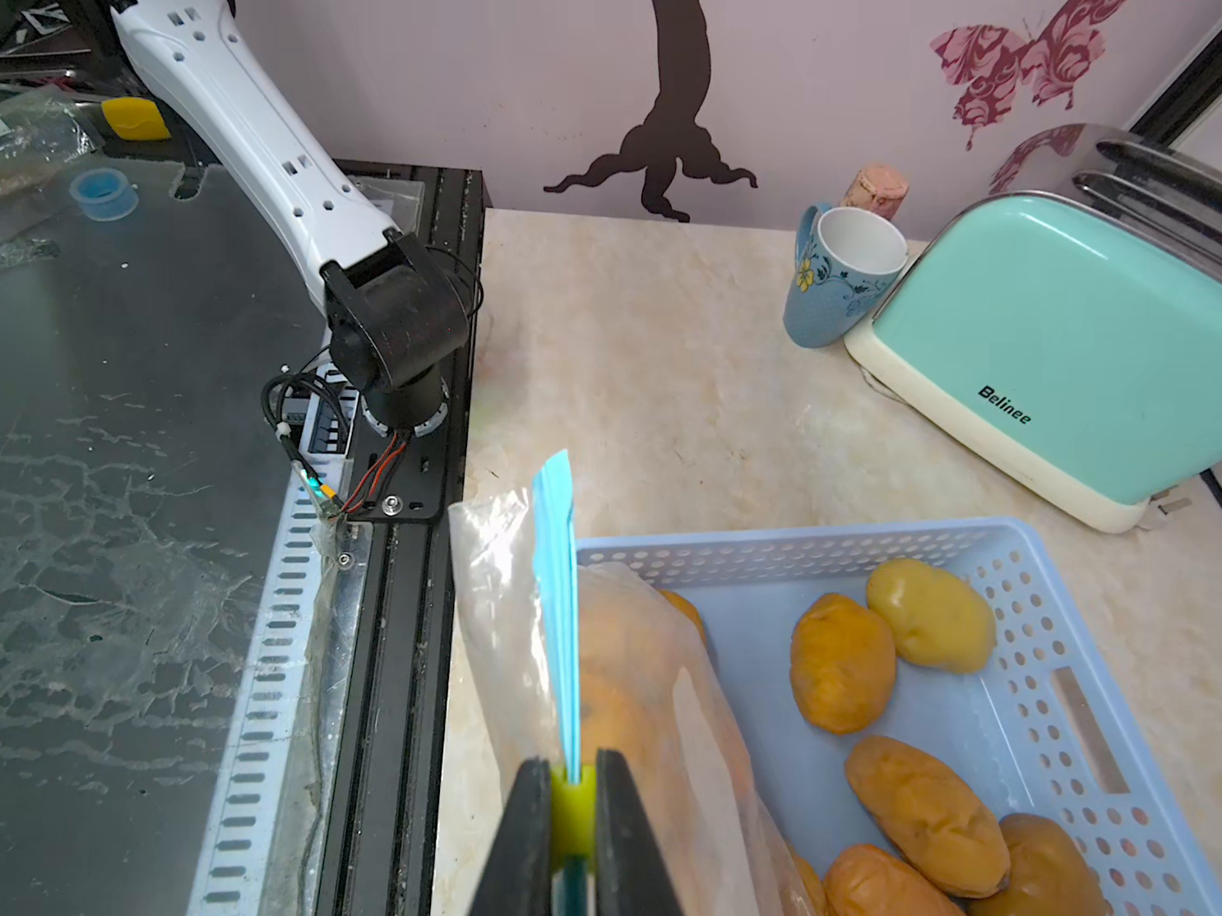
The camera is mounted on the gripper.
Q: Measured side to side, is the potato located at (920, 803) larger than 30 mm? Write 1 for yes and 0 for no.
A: 1
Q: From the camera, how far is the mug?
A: Looks like 508 mm.
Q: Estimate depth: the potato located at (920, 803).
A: Approximately 319 mm.
